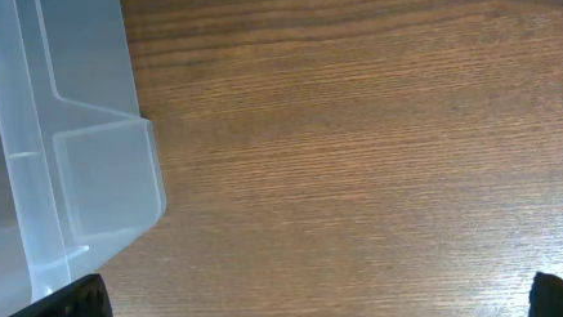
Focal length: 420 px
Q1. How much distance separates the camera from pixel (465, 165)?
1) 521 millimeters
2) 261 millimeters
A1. 2)

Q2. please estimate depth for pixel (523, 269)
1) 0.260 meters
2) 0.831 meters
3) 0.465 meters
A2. 1)

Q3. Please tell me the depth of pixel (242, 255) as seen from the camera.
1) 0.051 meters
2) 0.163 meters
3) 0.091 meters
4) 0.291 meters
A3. 4)

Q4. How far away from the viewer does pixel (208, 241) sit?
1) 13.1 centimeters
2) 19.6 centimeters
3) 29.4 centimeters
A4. 3)

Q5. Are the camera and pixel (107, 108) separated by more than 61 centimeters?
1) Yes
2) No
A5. 2)

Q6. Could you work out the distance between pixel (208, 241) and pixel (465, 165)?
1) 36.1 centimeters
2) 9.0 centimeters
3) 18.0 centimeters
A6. 3)

